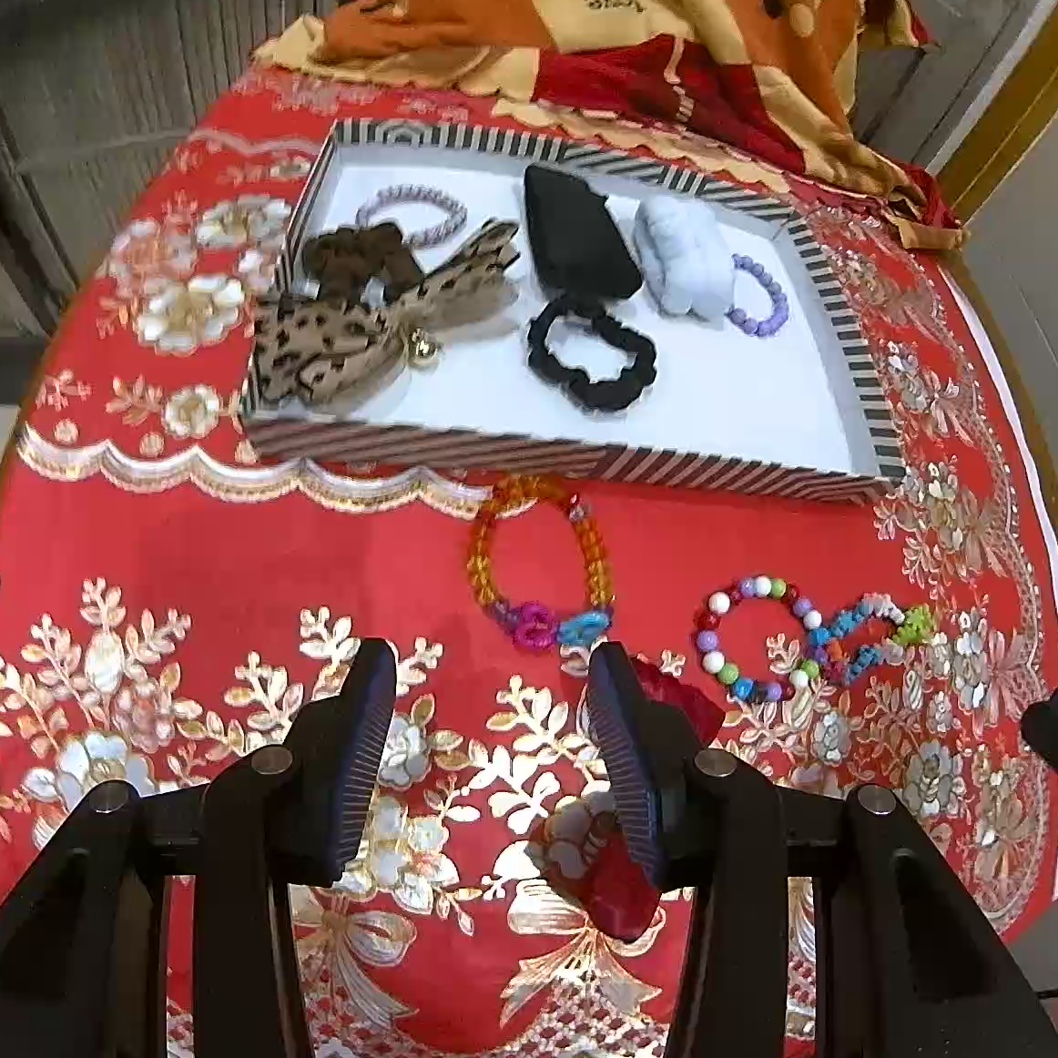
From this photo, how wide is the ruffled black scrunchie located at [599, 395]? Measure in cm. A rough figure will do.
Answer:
6
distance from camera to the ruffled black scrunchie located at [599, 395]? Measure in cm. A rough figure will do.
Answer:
26
